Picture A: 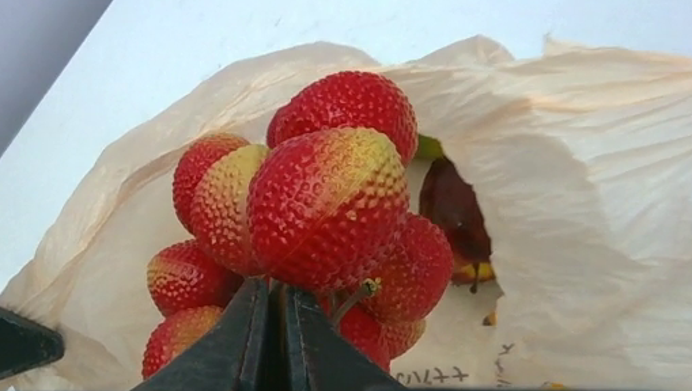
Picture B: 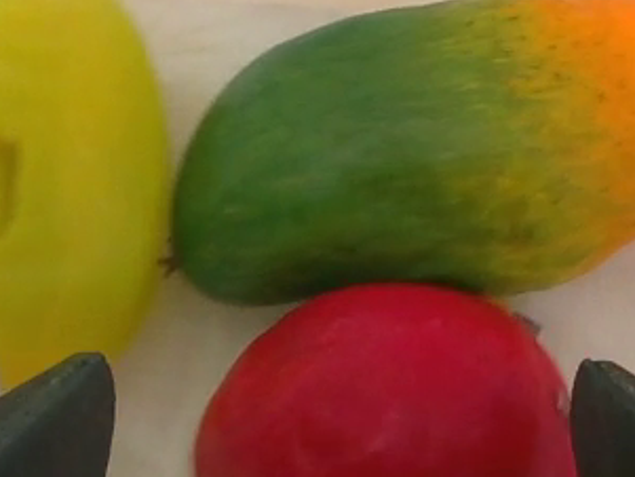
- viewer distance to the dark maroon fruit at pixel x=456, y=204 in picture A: 380 millimetres
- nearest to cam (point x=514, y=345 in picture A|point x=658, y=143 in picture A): point x=658, y=143 in picture A
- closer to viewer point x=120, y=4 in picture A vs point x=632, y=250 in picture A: point x=632, y=250 in picture A
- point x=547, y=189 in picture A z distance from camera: 231 millimetres
